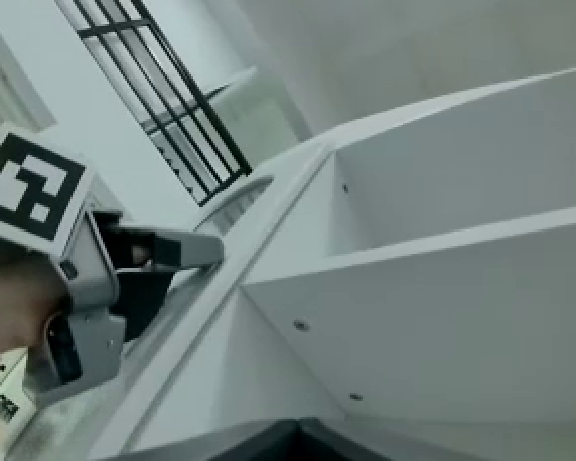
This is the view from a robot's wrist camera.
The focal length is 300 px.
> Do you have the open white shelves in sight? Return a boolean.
True
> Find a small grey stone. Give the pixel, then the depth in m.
Small grey stone not found
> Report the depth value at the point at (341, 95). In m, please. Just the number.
4.66
